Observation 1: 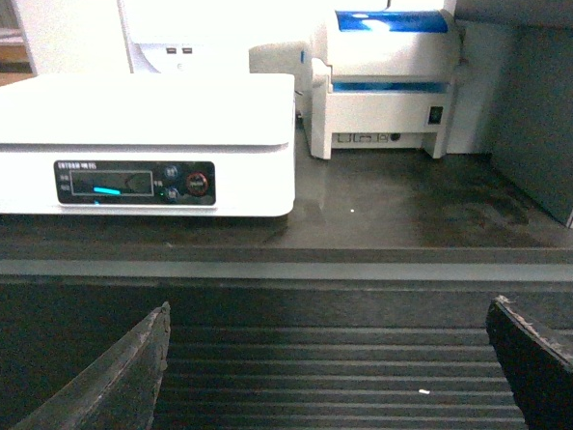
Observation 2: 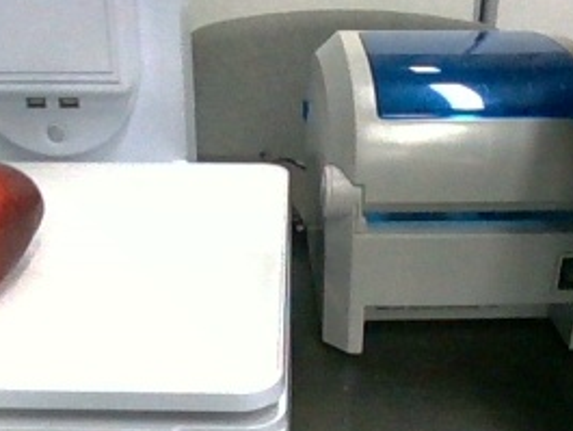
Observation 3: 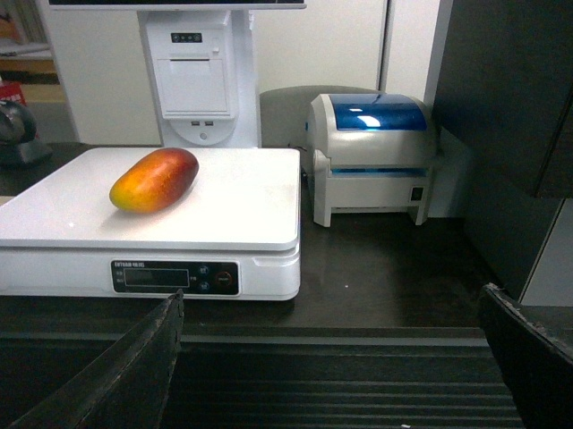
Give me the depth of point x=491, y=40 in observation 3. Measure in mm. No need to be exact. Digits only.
344
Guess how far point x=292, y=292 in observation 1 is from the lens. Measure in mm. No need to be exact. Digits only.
340
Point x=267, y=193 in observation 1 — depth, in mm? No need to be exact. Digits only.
322
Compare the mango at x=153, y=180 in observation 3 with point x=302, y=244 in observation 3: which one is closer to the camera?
mango at x=153, y=180 in observation 3
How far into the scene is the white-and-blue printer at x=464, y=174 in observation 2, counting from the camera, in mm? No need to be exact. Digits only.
499
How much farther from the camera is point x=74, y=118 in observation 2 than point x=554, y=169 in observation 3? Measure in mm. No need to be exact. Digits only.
397
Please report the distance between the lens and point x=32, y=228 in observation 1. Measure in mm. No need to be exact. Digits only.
344
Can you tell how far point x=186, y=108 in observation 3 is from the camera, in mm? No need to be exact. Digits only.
609
